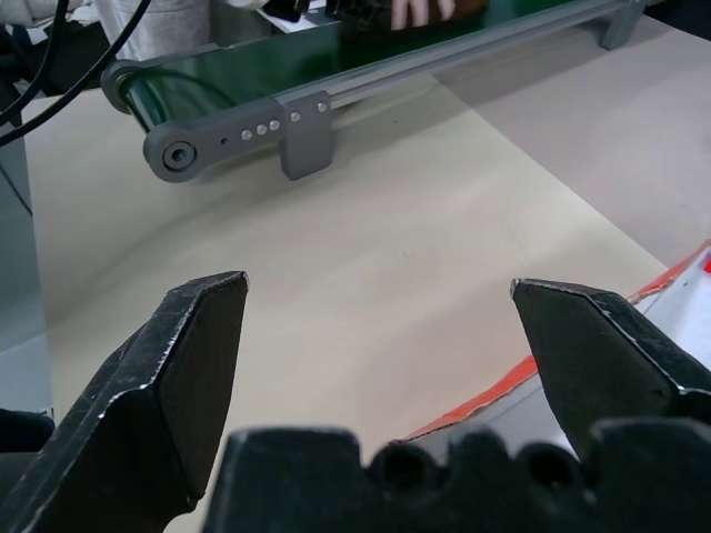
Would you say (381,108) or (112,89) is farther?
(381,108)

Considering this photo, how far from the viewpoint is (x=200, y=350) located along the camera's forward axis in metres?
0.072

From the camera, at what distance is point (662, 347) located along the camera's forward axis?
6.5 cm

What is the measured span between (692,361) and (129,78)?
33.2 centimetres

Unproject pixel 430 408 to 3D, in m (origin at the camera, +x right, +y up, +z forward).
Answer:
(0.042, -0.075, 0.230)

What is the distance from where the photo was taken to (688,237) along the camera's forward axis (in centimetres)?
31.8

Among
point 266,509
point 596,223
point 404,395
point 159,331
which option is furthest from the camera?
point 596,223

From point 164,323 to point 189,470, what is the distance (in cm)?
2.2

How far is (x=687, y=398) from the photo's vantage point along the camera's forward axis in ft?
0.194

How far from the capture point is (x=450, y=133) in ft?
1.287

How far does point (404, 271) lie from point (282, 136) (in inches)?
4.71

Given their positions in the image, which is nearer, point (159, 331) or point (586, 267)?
point (159, 331)

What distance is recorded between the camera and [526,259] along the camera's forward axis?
0.984 ft

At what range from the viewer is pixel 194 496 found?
6.8 cm

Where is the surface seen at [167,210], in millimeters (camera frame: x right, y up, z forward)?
(-134, 40, 323)

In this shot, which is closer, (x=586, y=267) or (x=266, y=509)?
(x=266, y=509)

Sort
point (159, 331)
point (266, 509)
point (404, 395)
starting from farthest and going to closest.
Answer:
point (404, 395)
point (159, 331)
point (266, 509)

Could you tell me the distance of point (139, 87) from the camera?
28.5 cm

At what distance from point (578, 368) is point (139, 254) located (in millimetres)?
286

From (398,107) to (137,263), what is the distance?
0.875 feet

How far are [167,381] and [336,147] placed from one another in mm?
335

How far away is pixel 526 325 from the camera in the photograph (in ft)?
0.334

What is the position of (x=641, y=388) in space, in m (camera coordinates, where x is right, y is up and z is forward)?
(0.043, -0.018, 0.064)
